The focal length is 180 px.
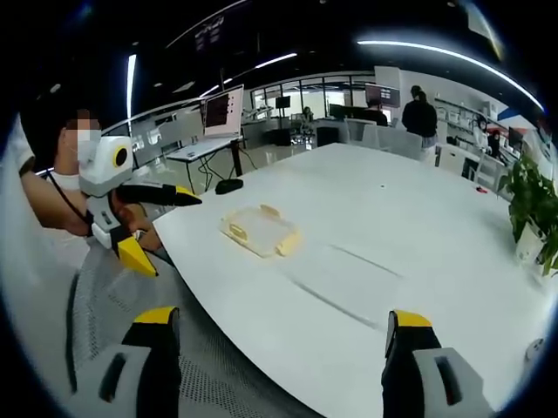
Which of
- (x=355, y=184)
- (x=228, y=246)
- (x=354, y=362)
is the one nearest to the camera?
(x=354, y=362)

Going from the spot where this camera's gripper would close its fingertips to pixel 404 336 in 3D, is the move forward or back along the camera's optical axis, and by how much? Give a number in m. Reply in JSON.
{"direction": "back", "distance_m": 0.068}

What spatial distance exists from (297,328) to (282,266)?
0.116m

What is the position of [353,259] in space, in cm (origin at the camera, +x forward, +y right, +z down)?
(30.2, 12.9, 6.5)

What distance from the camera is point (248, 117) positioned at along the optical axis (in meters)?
4.952

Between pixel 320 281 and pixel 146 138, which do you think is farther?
pixel 146 138

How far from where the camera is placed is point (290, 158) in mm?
871

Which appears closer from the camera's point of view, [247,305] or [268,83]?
[247,305]

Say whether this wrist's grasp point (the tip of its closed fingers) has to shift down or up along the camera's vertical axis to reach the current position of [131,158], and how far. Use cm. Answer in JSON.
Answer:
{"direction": "up", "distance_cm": 14.4}

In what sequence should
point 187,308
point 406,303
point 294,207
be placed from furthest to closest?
point 294,207
point 187,308
point 406,303

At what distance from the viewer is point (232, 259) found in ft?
1.093

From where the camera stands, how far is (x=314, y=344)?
0.191 meters

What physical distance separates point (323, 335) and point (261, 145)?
5.473 m

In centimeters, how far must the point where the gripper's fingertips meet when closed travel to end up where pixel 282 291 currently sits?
14.8

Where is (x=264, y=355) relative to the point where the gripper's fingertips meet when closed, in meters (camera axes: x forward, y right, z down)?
(0.056, -0.030, 0.109)

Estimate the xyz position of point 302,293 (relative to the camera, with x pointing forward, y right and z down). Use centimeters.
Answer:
(25.9, 3.3, 10.6)

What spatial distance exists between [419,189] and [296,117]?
17.996 ft

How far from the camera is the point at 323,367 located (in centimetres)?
16.3

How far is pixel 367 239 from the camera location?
34.0 centimetres

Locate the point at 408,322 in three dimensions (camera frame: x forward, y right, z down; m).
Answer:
(0.068, 0.067, 0.052)

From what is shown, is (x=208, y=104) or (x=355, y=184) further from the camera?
(x=208, y=104)

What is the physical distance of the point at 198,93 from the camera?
14.537ft

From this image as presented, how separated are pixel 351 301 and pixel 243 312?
15.7 cm

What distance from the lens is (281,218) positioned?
433 mm

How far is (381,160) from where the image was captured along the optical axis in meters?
0.781

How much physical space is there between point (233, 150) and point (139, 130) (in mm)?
5590

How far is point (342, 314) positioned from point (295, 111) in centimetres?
625.2
